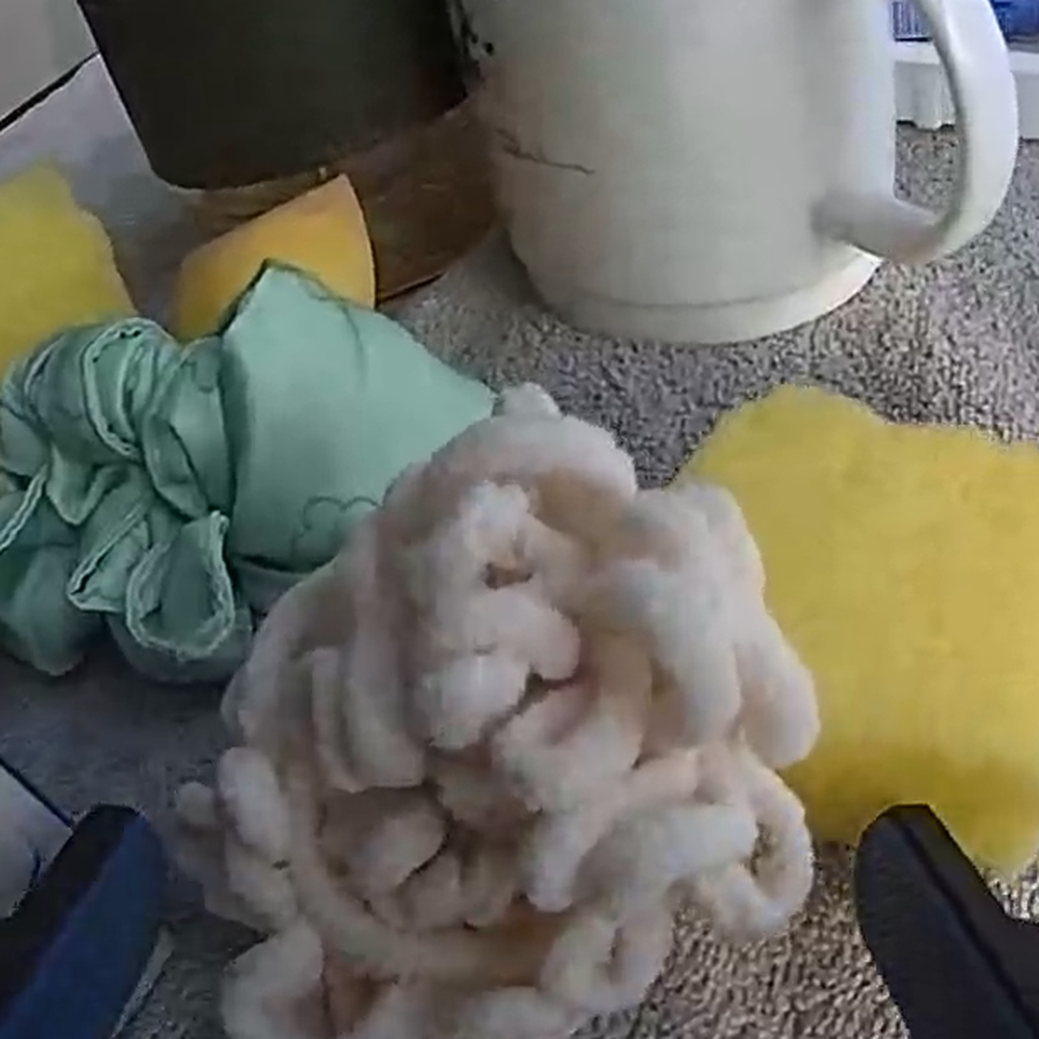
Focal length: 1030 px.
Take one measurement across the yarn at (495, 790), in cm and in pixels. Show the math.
True size ≈ 5.6 cm
Opposite edges: (339, 553), (637, 1004)
Size in the image = √((637 − 339)² + (1004 − 553)²) = 541 px
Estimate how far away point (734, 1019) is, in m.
0.112
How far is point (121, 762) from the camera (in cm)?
15.9
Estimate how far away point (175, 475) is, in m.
0.139
